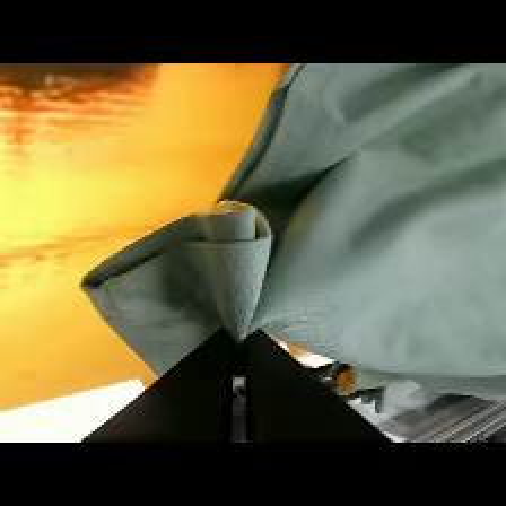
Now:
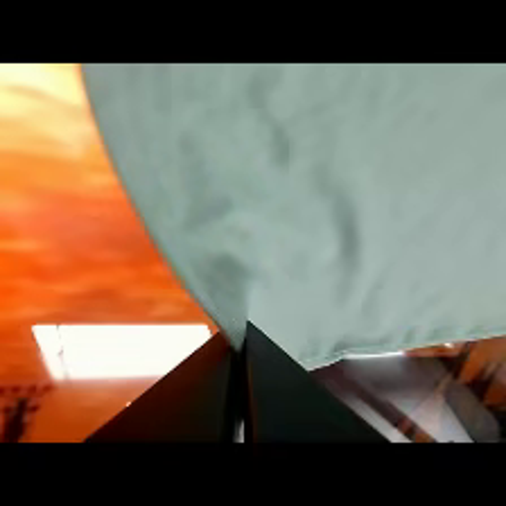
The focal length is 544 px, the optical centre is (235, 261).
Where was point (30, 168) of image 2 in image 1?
out of view
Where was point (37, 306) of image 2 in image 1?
out of view
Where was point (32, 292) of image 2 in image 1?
out of view
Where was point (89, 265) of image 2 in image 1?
out of view
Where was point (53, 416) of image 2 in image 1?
out of view
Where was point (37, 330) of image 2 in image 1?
out of view
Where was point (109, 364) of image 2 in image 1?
out of view
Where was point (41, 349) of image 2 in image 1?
out of view
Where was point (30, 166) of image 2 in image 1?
out of view
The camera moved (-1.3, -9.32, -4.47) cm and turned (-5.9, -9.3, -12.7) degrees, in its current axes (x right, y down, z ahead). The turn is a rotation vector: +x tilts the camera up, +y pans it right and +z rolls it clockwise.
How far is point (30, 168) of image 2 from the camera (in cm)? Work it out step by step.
Same point in image 1: out of view, so can't triangulate
Depth ≈ 16.1 cm
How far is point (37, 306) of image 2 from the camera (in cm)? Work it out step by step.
Same point in image 1: out of view, so can't triangulate
Depth ≈ 19.1 cm
